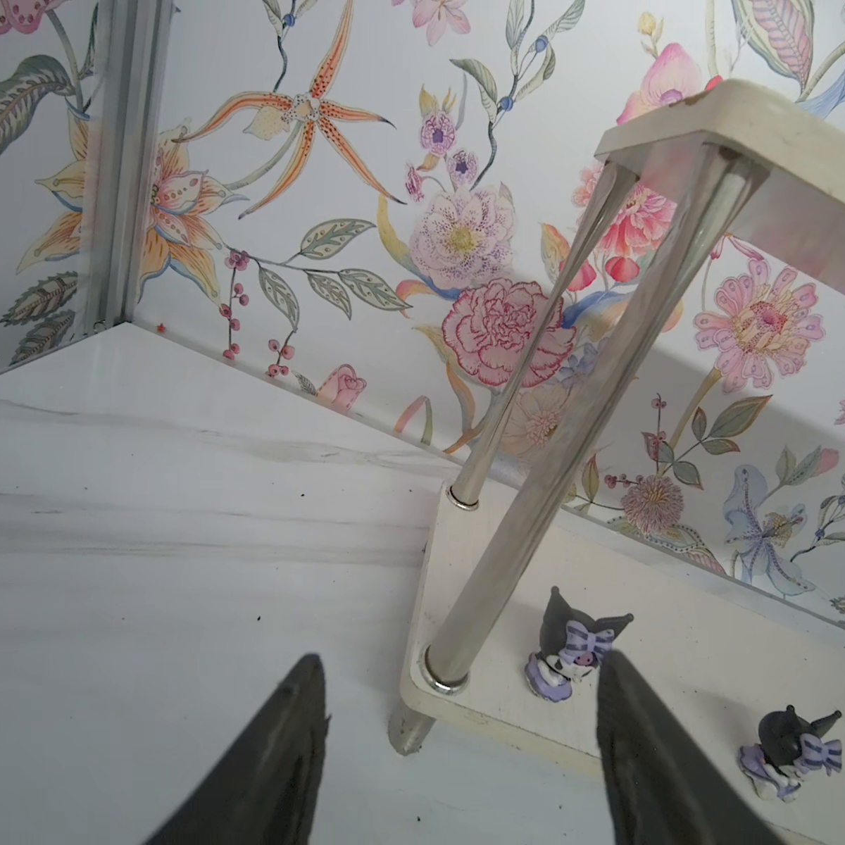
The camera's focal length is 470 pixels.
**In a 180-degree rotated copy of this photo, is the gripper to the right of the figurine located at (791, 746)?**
yes

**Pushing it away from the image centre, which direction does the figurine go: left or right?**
right

